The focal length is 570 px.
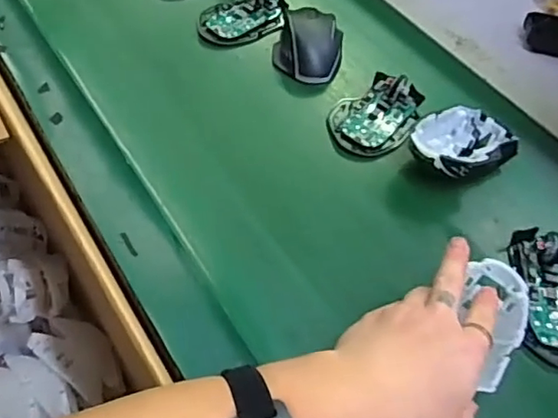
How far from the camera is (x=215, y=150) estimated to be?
55.3 centimetres

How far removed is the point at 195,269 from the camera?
462 millimetres

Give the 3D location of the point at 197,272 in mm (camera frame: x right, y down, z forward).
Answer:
(-66, 50, 460)

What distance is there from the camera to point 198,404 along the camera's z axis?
1.061 ft

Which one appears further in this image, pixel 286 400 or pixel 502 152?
pixel 502 152

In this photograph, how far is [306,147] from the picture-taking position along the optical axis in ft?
1.82

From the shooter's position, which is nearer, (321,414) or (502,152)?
(321,414)

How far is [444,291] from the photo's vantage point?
416mm

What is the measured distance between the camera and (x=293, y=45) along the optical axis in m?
0.60

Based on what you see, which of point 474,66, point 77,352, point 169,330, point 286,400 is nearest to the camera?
point 286,400

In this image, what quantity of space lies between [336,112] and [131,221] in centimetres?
24.2

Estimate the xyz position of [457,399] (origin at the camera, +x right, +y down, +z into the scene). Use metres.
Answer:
(0.105, 0.112, 0.364)

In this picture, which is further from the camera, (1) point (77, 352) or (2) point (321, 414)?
(1) point (77, 352)

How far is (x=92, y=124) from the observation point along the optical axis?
1.778ft

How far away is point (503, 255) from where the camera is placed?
0.52 meters

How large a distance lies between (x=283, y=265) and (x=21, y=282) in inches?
11.06

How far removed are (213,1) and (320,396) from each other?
0.50 metres

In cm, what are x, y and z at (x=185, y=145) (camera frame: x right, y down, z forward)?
(-9.2, -6.3, 55.2)

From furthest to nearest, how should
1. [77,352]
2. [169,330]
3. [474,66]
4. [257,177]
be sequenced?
[474,66] > [77,352] > [257,177] > [169,330]

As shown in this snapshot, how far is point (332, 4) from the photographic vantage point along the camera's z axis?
706 mm

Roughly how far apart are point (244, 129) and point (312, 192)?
0.10m

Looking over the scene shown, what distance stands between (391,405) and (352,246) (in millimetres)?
180

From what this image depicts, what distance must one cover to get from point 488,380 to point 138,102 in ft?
1.31
